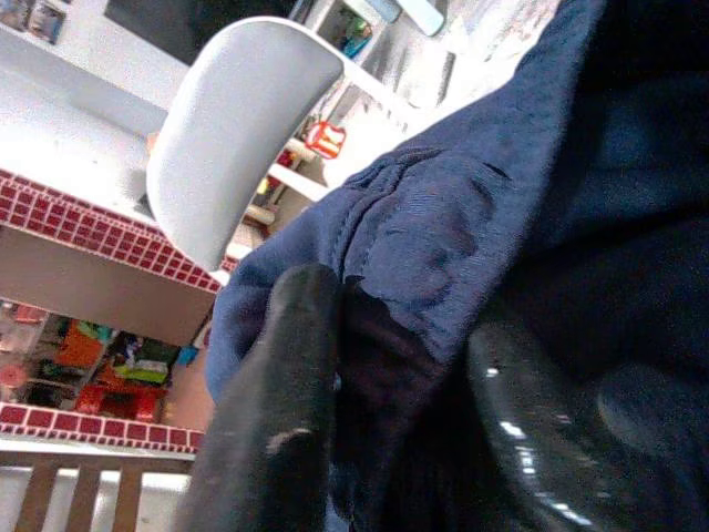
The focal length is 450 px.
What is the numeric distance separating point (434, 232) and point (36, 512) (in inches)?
41.42

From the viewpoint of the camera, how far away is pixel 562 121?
80 mm

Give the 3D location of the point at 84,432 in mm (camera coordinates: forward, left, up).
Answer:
(976, 602, -365)

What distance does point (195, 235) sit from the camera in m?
0.748

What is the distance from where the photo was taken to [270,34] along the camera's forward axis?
58.8 centimetres

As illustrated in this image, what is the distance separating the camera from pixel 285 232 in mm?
132

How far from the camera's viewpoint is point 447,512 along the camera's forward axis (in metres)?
0.074

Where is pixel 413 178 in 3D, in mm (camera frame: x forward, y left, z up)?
(104, -13, 20)

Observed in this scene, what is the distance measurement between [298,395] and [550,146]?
2.37 inches

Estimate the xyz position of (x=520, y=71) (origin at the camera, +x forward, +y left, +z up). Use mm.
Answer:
(96, -35, 42)

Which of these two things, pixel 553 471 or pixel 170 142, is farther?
pixel 170 142

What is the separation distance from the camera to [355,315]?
0.088 meters

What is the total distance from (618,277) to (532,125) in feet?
0.128

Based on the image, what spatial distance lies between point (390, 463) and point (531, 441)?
2.7 cm

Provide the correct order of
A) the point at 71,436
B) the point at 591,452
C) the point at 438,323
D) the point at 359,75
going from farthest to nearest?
the point at 71,436, the point at 359,75, the point at 438,323, the point at 591,452

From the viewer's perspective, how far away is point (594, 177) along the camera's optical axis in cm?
9.6

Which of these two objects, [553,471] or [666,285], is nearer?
[553,471]

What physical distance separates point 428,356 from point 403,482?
2.2cm

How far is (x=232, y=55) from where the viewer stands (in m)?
0.610

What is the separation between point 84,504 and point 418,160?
102.7 centimetres

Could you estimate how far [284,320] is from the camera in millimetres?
74

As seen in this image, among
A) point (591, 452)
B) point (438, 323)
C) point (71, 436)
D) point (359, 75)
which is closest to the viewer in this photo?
point (591, 452)

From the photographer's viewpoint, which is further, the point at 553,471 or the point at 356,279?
the point at 356,279
